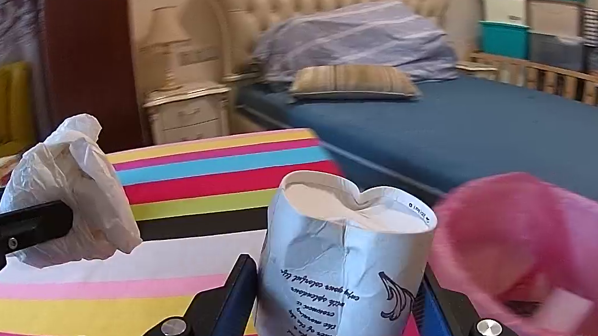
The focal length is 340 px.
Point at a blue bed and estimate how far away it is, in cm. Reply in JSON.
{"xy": [466, 135], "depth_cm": 96.0}
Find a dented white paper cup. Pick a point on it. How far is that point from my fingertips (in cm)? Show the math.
Where the fingertips would meet: pixel (334, 271), depth ~ 12.9 cm
Dented white paper cup: pixel (342, 278), depth ~ 9.0 cm
Ahead = object depth - fingertip depth = 9.0 - 12.9 = -3.9 cm
Right of the fingertips ~ 0.2 cm
Down from the fingertips ~ -0.9 cm
Straight-line distance = sqrt(ahead**2 + right**2 + down**2) = sqrt((-3.9)**2 + 0.2**2 + (-0.9)**2) = 4.0 cm
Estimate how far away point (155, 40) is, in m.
1.595
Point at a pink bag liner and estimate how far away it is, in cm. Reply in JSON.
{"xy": [565, 256], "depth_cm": 30.5}
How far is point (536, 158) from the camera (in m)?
0.793
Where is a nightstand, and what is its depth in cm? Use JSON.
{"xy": [185, 113], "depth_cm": 163.6}
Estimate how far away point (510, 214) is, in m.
0.318
